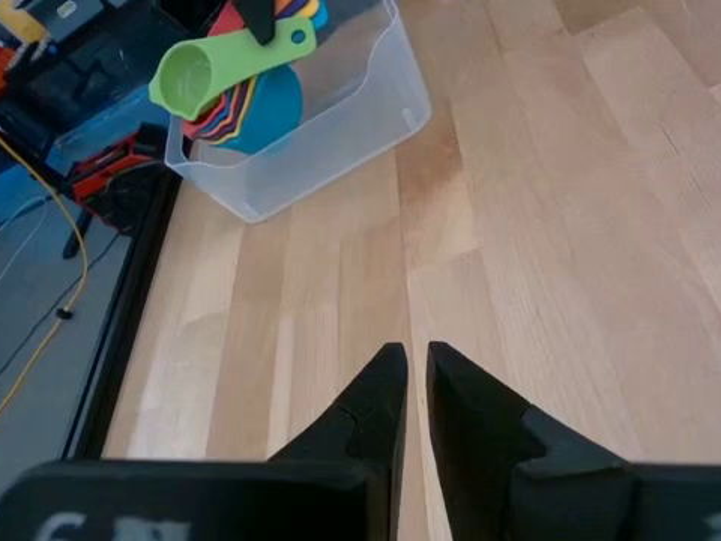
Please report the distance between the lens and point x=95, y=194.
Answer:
approx. 2.15 meters
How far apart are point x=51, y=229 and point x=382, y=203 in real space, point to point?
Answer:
approx. 3.47 meters
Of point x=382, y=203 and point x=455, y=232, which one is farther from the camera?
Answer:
point x=382, y=203
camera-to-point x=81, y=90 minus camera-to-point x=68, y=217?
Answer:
approx. 0.51 meters
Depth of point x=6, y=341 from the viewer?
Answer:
approx. 2.59 meters
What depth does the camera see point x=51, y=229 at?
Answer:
approx. 3.16 meters
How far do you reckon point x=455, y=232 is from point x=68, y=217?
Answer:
approx. 3.16 meters
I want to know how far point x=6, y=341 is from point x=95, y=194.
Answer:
approx. 1.10 meters
